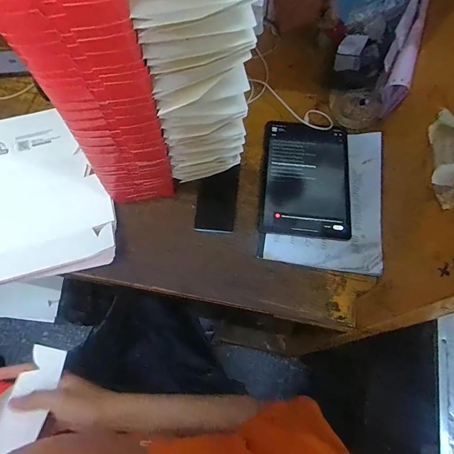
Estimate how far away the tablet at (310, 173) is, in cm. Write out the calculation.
Edges: (304, 124), (304, 236)
Physical size: about 21.0 cm
Size in pixels = 236 - 124 = 112 px
Focal length: about 330 px
Depth = focal length * physical size / size in pixels = 330 * 21.0 / 112 = 61.9 cm
